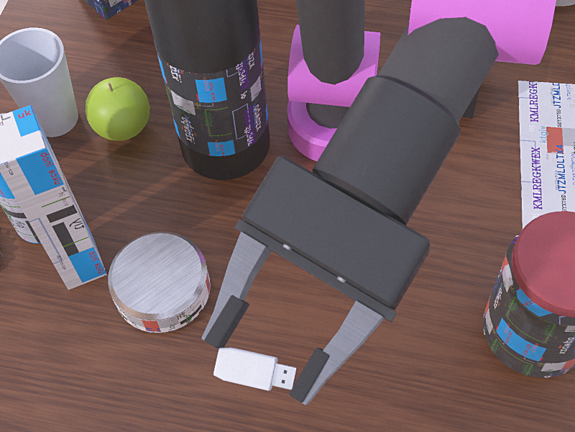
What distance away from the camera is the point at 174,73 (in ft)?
2.308

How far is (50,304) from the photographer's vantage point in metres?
0.763

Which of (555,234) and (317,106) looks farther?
(317,106)

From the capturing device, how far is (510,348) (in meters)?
0.686

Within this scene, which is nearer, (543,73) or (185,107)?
(185,107)

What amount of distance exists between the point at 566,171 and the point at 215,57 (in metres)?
0.358

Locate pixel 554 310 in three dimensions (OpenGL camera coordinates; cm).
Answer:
(18.9, -6.7, -61.0)

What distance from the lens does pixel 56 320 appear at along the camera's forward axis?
0.755 m

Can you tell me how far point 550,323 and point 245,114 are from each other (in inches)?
12.21

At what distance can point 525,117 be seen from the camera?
849 millimetres

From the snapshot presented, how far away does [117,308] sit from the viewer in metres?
0.746

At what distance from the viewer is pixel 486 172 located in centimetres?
81.8

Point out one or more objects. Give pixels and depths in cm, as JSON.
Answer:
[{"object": "can", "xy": [159, 281], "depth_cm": 73.1}, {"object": "cup", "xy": [43, 91], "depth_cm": 78.9}]

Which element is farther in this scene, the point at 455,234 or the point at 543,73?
the point at 543,73

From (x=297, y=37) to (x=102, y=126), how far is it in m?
0.208

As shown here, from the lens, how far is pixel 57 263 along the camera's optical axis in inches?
28.67

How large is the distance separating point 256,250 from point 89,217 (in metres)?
0.377

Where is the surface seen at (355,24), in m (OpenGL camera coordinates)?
(0.052, 0.145, -0.656)
